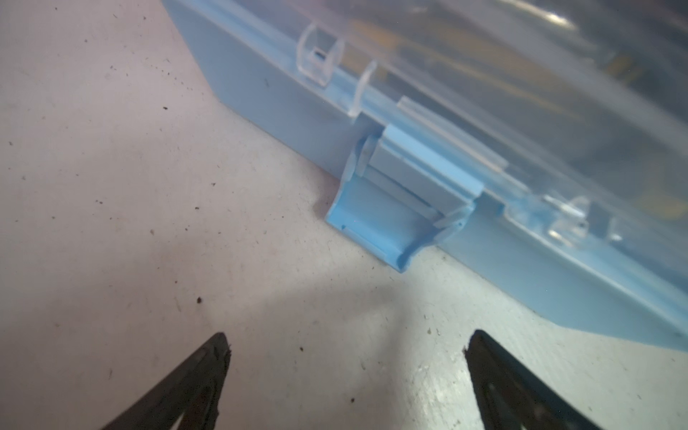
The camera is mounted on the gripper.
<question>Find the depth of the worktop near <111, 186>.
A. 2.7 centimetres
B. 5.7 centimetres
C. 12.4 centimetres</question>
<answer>C</answer>
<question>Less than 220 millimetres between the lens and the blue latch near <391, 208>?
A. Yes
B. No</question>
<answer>A</answer>
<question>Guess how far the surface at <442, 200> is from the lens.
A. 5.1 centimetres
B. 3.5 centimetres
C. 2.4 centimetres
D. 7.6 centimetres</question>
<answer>D</answer>
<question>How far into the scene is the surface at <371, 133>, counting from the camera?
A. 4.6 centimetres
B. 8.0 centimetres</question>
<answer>B</answer>
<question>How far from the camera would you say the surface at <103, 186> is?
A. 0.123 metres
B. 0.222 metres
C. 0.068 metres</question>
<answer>A</answer>
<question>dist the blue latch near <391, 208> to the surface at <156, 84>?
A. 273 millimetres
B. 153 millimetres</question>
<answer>B</answer>
